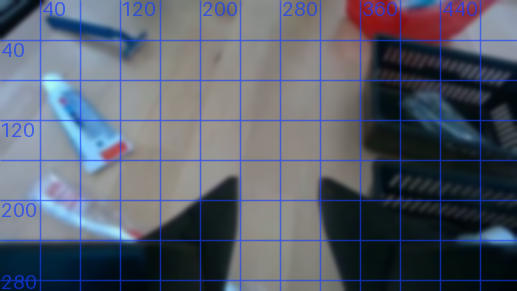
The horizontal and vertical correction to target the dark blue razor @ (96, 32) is 184 mm to the left and 70 mm up.
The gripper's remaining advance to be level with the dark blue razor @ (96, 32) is 206 mm.
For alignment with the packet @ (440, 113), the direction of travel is right.
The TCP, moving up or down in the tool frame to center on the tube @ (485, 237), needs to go 69 mm down.
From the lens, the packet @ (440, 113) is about 259 mm away.
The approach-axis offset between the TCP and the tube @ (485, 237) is 51 mm.
